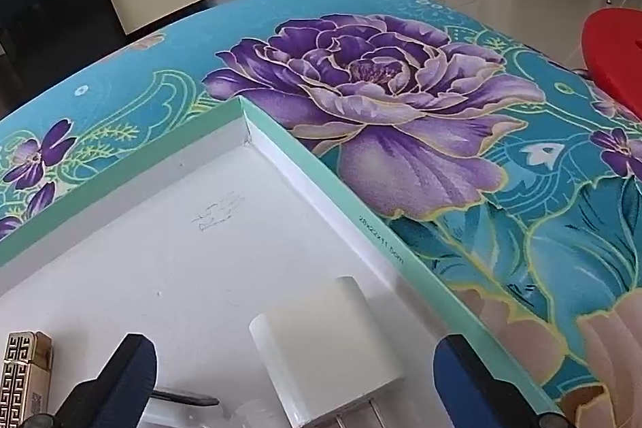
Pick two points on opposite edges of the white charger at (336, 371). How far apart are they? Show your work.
Physical size ≈ 3.9 cm
Edges: (280, 399), (390, 346)
Size in pixels = √((390 - 280)² + (399 - 346)²) = 122 px
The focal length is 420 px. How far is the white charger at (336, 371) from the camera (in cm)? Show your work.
Distance from the camera = focal length × physical size / size in pixels = 420 × 3.9 / 122 = 13.4 cm
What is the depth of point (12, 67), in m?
0.920
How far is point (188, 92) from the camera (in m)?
0.270
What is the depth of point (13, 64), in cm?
91.8
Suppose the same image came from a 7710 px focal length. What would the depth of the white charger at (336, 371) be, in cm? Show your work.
Distance from the camera = focal length × physical size / size in pixels = 7710 × 3.9 / 122 = 246.5 cm
